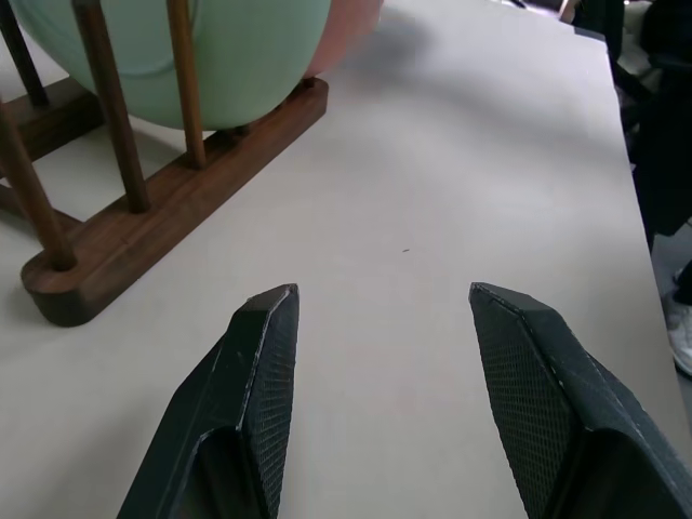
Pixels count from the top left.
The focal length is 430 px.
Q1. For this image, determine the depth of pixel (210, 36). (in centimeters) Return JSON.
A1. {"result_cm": 17.1}

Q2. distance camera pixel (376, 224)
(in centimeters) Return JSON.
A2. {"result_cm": 22.8}

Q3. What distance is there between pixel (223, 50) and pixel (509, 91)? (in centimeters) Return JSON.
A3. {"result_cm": 28.4}

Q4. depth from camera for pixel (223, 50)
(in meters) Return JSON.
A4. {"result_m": 0.175}

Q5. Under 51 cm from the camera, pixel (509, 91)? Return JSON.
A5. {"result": true}

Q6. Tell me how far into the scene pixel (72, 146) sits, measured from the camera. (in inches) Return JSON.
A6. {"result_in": 9.5}

